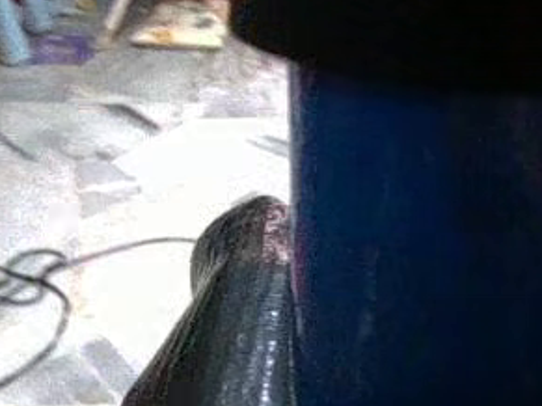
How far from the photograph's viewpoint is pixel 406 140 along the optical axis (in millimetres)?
54

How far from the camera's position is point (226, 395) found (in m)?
0.061

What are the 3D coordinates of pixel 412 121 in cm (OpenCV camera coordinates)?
(1.0, -0.6, 5.3)

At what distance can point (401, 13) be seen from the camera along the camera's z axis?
0.167 feet

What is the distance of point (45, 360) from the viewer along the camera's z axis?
1204 millimetres

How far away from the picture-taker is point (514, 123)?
0.172ft

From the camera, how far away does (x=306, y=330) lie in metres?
0.057

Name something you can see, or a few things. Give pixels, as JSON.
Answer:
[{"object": "blue handle", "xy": [468, 373]}]

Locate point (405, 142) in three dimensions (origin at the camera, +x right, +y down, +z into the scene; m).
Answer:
(0.010, -0.004, 0.054)

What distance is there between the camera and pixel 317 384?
5.7 centimetres

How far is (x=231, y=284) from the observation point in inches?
2.85

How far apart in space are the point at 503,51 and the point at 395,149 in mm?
10
